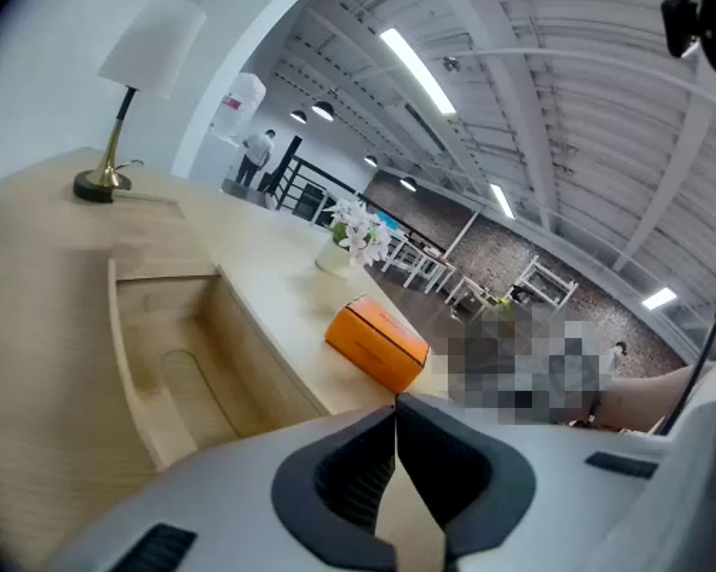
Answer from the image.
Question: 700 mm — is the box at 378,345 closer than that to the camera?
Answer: yes

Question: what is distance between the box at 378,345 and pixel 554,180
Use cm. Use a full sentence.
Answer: In the real scene, the box at 378,345 and pixel 554,180 are separated by 389.0 cm, point to point.

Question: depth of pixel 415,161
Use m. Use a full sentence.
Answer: Pixel 415,161 is at a depth of 4.448 m.

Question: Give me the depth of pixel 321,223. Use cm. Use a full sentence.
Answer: Measured from the camera, pixel 321,223 is 364.8 cm away.

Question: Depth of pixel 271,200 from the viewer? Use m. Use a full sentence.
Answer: In camera coordinates, pixel 271,200 has a depth of 3.608 m.

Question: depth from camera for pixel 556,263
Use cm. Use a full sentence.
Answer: The range from the camera to pixel 556,263 is 323.2 cm.

